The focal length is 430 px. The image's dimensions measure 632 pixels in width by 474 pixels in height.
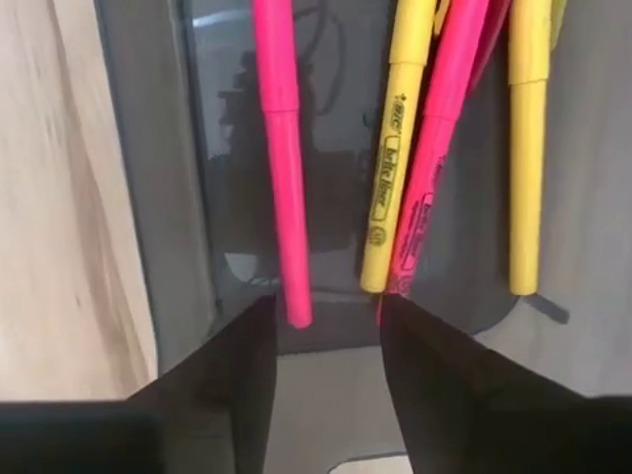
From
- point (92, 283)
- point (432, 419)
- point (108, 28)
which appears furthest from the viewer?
point (92, 283)

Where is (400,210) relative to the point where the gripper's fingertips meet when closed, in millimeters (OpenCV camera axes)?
(25, -28, 38)

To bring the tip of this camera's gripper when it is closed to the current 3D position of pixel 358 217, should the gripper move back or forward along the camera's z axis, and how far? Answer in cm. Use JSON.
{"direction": "forward", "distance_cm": 4.8}

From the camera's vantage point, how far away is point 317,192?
153mm

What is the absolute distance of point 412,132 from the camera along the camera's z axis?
0.14 m

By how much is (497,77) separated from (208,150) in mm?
101

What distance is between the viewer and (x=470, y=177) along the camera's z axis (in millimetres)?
157

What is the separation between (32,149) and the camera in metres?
0.14

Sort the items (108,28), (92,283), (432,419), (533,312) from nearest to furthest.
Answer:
(432,419)
(108,28)
(92,283)
(533,312)

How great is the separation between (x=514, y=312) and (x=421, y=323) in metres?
0.11

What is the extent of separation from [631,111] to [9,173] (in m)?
0.22

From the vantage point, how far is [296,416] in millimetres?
177

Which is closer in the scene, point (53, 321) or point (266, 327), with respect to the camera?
point (266, 327)

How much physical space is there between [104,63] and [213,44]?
0.04 metres

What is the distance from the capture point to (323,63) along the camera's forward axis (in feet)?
0.46

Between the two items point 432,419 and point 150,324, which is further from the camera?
point 150,324

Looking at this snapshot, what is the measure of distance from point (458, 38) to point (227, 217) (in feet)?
0.31

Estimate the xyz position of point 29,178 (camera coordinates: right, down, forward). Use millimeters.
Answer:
(-98, -20, 139)

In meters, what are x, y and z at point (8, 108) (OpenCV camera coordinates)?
(-0.100, -0.042, 0.133)

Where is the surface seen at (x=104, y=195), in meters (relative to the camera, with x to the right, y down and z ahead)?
(-0.074, -0.014, 0.144)

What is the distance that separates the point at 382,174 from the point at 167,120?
2.90 inches

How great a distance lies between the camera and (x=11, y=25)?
0.13 m

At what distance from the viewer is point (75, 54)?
0.13 m

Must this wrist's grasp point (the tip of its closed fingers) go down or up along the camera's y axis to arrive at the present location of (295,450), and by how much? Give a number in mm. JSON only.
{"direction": "down", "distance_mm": 73}

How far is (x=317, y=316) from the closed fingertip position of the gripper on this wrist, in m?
0.06

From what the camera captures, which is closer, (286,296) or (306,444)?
(286,296)

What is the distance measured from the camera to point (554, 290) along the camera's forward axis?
0.17m
